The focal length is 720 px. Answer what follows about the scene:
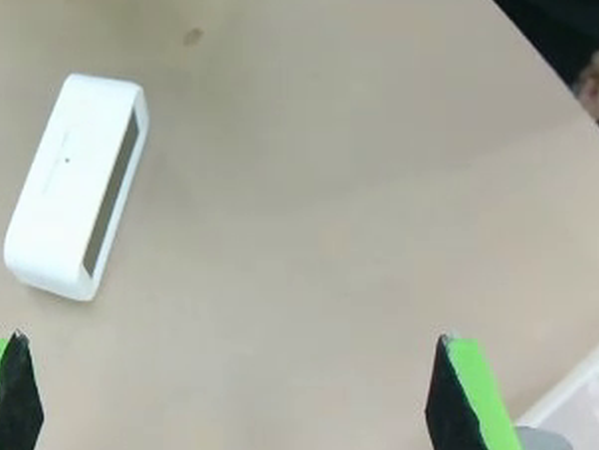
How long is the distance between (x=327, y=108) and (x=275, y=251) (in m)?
0.117

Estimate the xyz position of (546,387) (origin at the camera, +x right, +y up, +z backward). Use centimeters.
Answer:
(17.4, -11.5, -48.2)

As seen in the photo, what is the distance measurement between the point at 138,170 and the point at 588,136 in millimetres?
354

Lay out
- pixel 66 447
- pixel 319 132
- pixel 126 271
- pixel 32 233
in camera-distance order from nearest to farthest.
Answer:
pixel 32 233 → pixel 66 447 → pixel 126 271 → pixel 319 132

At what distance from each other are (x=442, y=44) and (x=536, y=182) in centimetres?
13.3

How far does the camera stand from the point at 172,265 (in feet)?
1.555

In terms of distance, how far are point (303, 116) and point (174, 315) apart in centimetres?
17.3

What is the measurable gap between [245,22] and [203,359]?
25.9 cm

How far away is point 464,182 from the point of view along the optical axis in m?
0.525

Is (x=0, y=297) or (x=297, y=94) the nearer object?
(x=0, y=297)

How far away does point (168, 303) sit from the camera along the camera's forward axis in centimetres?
46.5

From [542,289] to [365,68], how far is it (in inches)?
8.37

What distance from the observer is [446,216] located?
51.4 centimetres

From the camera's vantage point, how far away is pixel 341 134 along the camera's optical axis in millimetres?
524

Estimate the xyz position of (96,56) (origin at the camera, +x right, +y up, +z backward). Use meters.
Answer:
(-0.151, 0.126, -0.517)

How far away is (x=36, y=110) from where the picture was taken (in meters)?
0.497

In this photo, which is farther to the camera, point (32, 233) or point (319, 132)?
point (319, 132)

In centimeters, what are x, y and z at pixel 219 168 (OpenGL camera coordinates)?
(-5.5, 3.9, -50.2)

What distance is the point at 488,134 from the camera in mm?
542

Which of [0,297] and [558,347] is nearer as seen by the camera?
[0,297]

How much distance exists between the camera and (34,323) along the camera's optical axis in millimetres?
447

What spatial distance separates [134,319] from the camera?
18.02 inches

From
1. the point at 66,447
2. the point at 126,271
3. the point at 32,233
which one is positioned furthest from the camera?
the point at 126,271
